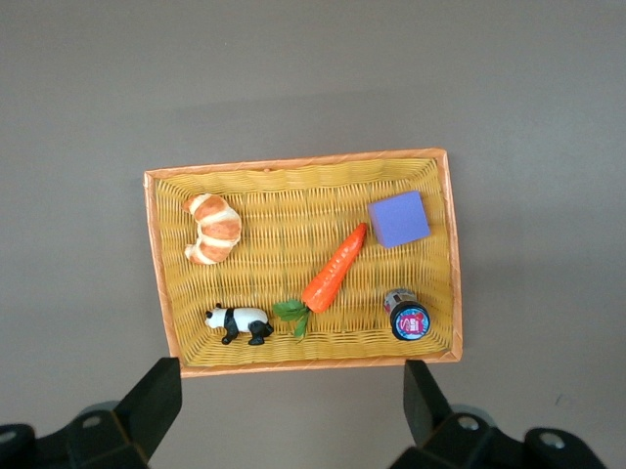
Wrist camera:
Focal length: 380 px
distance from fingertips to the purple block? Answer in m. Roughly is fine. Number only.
0.35
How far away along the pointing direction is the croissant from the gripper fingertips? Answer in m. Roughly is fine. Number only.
0.35
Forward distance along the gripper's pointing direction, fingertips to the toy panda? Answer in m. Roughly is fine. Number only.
0.36
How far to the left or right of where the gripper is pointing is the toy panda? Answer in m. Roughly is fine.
0.10 left
